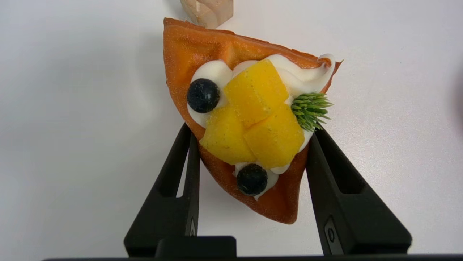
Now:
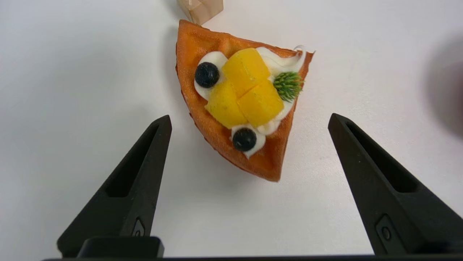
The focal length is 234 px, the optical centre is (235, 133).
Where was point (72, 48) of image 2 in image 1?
[69, 56]
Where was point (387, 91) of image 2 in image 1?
[411, 105]
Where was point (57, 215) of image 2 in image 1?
[52, 237]
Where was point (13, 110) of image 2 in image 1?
[5, 124]
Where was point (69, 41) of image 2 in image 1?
[66, 49]
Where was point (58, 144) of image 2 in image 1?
[54, 160]
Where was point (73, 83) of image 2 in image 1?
[70, 94]
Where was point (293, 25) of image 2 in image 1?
[309, 32]
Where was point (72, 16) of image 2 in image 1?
[69, 21]
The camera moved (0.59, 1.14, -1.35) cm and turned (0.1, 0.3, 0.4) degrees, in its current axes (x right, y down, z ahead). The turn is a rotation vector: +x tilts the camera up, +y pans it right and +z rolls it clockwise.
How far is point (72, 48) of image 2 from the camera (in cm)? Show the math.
Match in image 1: (69, 56)
Lens distortion: small
Without the rotation = (69, 56) rotated by (-0.1, -0.3, -0.4) degrees = (67, 57)
Shift in y = 57 − 48 = 9 px, too small to triangulate
Estimated depth ≈ 16.8 cm
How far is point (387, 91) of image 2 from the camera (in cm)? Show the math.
Match in image 1: (411, 105)
Lens distortion: small
Without the rotation = (411, 105) rotated by (-0.1, -0.3, -0.4) degrees = (409, 104)
Shift in x = 409 − 387 = 22 px
Pixels from centre = 409 − 235 = 174 px
Depth = (focal length × move right − pixels from centre × move ahead) ÷ shift = (234 × 0.59 − 174 × (-1.35)) ÷ 22 = (138.06 − (-234.9)) ÷ 22 = 372.96 ÷ 22 = 17.0 cm
